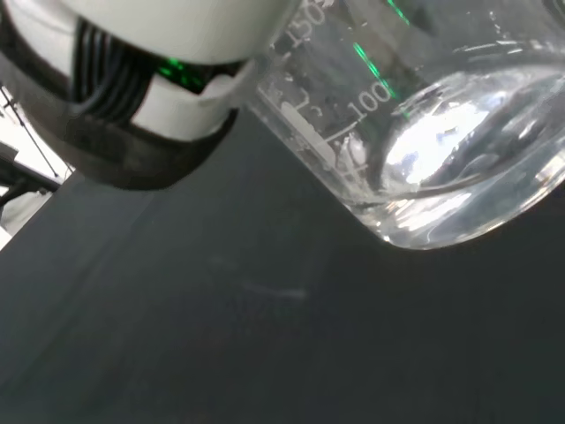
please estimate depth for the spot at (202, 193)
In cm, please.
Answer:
51.9
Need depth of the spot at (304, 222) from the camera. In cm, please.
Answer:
39.6
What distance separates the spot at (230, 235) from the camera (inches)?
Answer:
17.1
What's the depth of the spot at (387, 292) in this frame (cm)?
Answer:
30.1
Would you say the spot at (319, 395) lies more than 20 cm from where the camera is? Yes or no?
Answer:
Yes.
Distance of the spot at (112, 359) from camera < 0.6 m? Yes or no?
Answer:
Yes.
